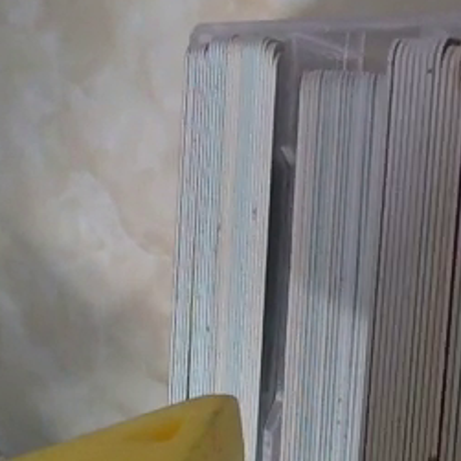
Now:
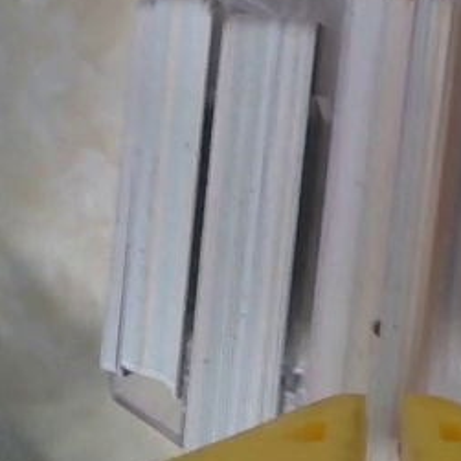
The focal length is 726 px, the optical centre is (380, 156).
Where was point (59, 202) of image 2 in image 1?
[54, 225]
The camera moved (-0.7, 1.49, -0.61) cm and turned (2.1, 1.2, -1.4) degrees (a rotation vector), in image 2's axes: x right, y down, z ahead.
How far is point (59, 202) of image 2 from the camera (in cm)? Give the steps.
In image 1: (54, 225)
Lens distortion: small
With the camera's turn undone = (54, 225) rotated by (-2.1, -1.2, 1.4) degrees = (32, 244)
Disparity in y = 244 - 202 = 42 px
Pixels from centre = 244 - 156 = 88 px
Depth = (focal length · move down - pixels from centre · move ahead) / disparity = (726 · 1.49 - 88 · (-0.61)) / 42 = (1081.74 - (-53.68)) / 42 = 1135.42 / 42 = 27.0 cm
